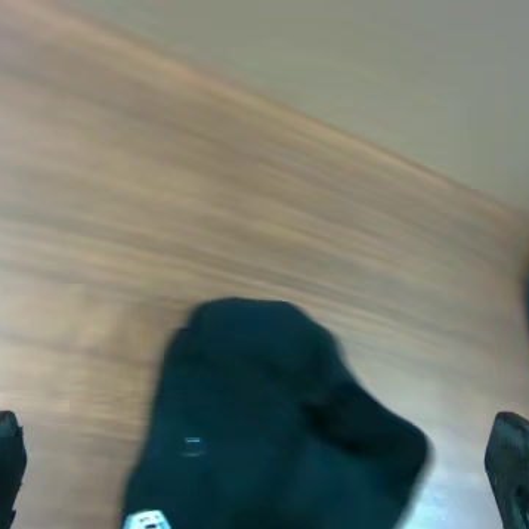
(1) What left/right and up/down correction puts the black garment seen at (x=280, y=455) dead ahead of the jaws? I need it in inches.
Solution: right 0.6 / down 7.1
(2) What is the forward (approach-axis) distance from the jaw tips to the black garment seen at (x=280, y=455)? I need it in inches. Just the number.
Solution: 6.3
